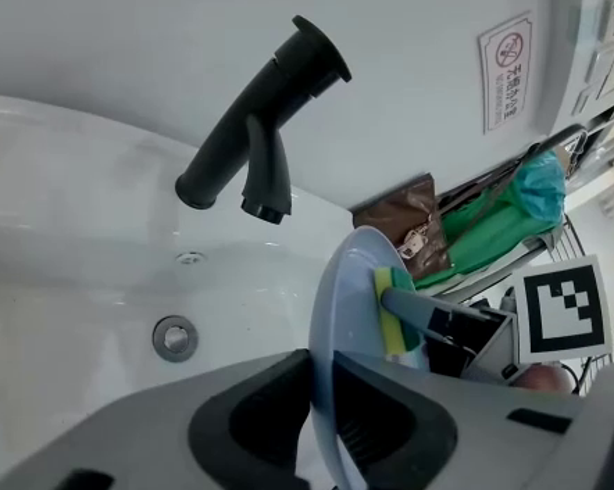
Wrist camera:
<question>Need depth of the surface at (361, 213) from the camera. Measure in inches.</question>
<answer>I'd say 20.1 inches.</answer>
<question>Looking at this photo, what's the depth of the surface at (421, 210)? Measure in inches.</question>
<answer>It's about 18.8 inches away.</answer>
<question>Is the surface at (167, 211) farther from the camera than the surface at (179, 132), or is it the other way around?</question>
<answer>The surface at (179, 132) lies farther out.</answer>
